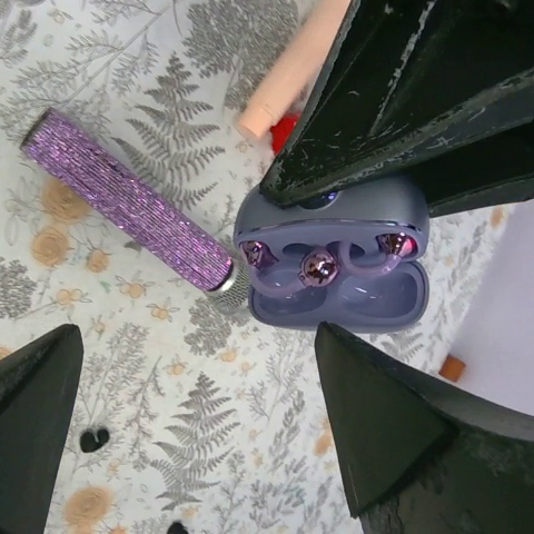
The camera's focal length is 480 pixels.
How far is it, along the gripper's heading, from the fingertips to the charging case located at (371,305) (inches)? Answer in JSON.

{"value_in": 0.5}

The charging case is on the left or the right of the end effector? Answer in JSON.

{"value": "right"}

